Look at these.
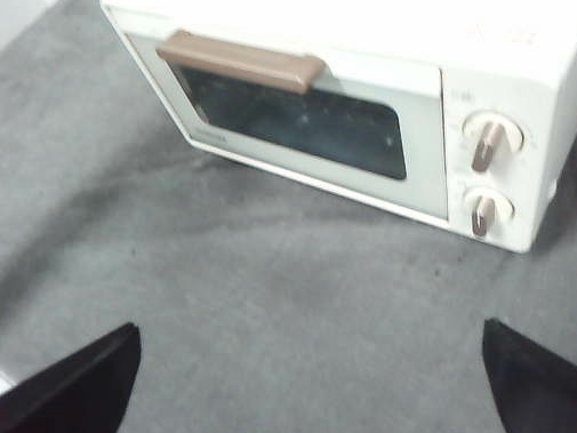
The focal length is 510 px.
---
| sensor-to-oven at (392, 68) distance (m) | 0.32 |
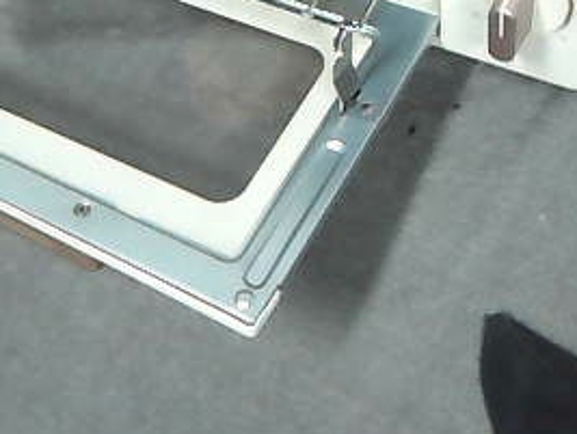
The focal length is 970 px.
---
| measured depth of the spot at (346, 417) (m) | 0.40 |
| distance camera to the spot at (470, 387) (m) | 0.40 |
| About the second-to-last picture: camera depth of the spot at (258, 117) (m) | 0.47 |
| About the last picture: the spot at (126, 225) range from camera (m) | 0.40 |
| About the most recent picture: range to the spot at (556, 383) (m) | 0.11 |
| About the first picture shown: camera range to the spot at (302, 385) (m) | 0.42 |
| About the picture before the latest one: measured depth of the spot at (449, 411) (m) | 0.37 |
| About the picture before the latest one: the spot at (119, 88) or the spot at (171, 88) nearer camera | spot at (171, 88) |
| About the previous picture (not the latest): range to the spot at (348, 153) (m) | 0.43 |
